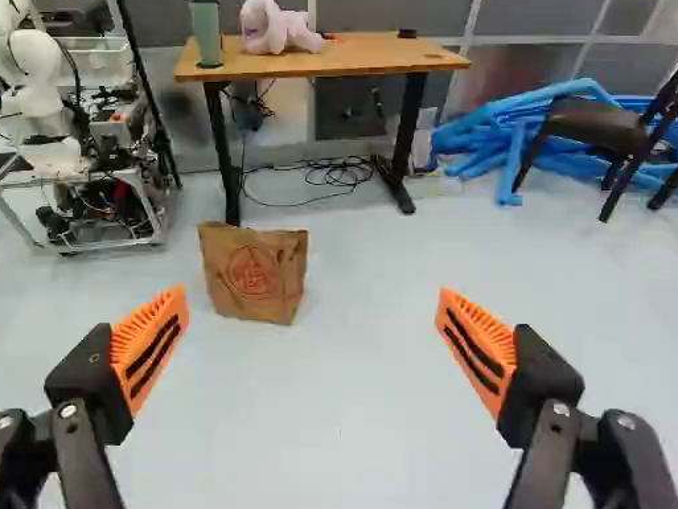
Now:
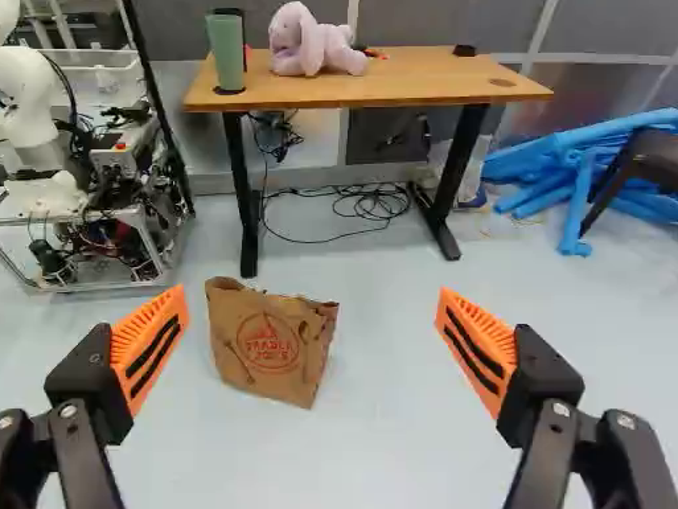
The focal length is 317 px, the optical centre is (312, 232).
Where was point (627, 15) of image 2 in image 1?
[545, 0]
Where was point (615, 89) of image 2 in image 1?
[542, 66]
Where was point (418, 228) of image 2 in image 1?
[380, 191]
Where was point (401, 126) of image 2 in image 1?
[358, 102]
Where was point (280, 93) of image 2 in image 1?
[253, 66]
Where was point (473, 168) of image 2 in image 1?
[422, 135]
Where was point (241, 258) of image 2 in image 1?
[225, 215]
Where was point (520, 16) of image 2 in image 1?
[454, 4]
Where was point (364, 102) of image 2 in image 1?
[322, 72]
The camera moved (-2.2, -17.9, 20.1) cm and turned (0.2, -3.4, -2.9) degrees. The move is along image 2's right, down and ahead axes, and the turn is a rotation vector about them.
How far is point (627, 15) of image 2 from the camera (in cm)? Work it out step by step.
In image 1: (545, 0)
Lens distortion: too large to triangulate
Depth by eye ≈ 131.9 cm
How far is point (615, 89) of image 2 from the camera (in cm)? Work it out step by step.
In image 1: (542, 66)
Lens distortion: too large to triangulate
Depth by eye ≈ 157.6 cm
